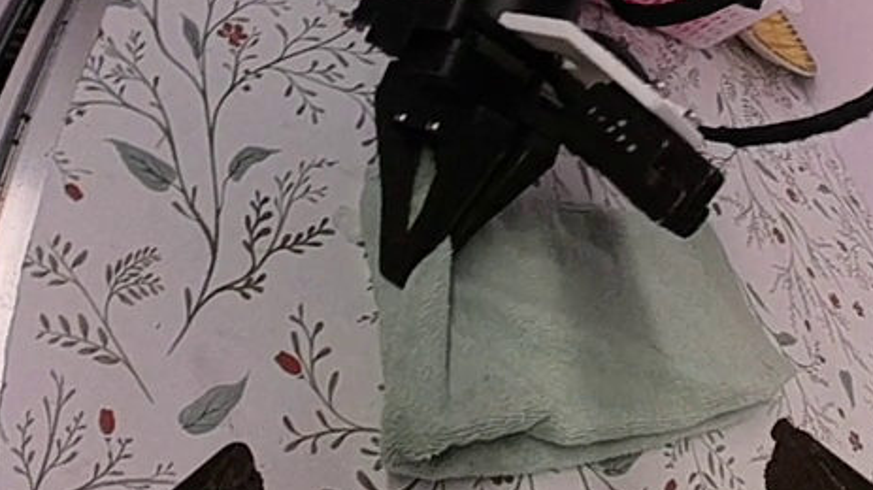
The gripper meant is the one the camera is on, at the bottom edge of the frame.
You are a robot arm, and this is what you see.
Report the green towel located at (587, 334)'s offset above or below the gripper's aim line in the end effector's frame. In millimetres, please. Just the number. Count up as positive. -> -108
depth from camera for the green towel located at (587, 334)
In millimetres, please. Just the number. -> 281
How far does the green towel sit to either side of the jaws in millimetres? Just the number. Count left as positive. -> -35
